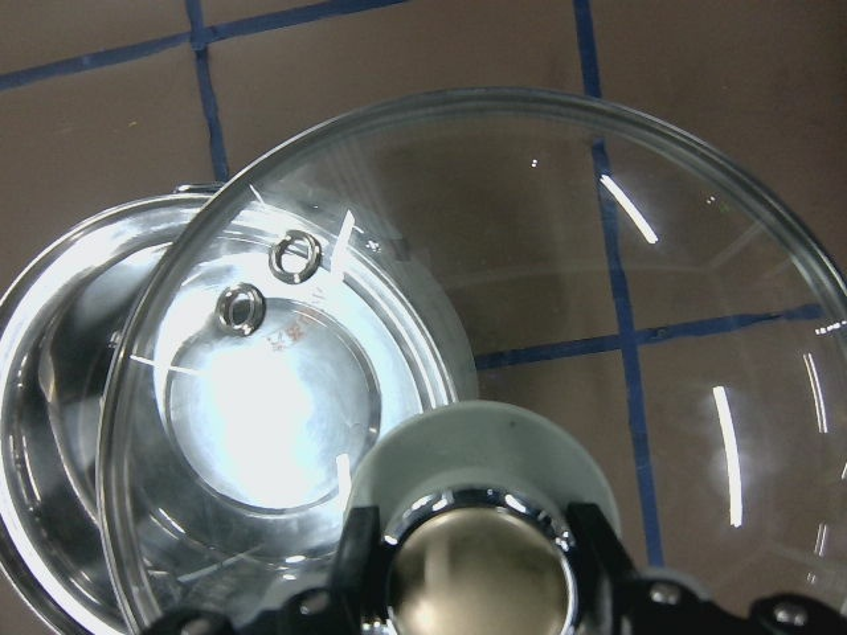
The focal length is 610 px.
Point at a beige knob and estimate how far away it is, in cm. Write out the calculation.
Pixel: (474, 572)
Opposite edges: (392, 571), (563, 571)
Apparent size = 563 − 392 = 171 px
True size ≈ 3.7 cm
Distance from the camera = focal length × true size / apparent size = 610 × 3.7 / 171 = 13.2 cm
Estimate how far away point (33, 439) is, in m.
0.306
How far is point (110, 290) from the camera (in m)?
0.304
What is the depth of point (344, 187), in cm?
22.1
